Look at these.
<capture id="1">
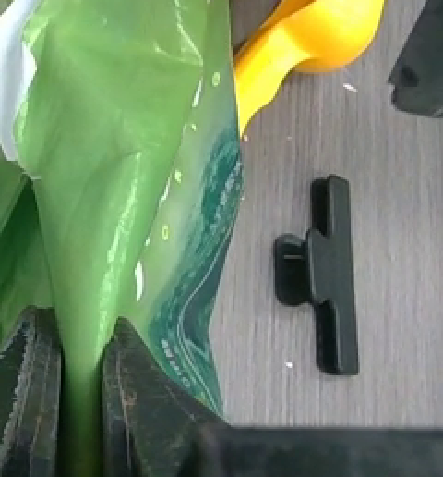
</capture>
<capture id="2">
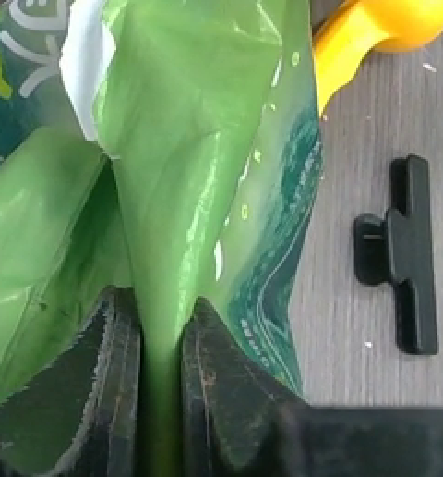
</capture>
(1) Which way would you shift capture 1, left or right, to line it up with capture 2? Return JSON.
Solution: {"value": "right"}
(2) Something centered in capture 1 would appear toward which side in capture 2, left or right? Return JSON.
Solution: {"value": "right"}
